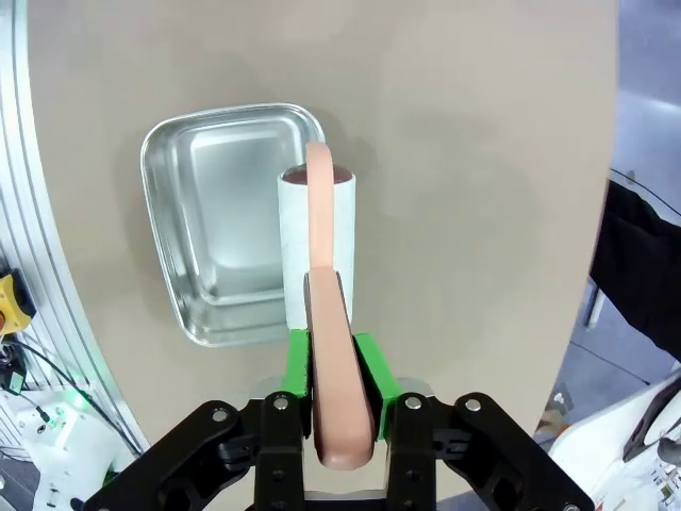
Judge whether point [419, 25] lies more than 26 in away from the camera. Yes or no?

no

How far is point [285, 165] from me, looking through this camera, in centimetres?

30.8 cm

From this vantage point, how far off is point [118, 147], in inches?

10.7 in

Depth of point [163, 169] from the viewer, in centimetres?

27.3 cm

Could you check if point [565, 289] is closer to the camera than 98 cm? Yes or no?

yes

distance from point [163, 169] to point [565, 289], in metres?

0.467 m

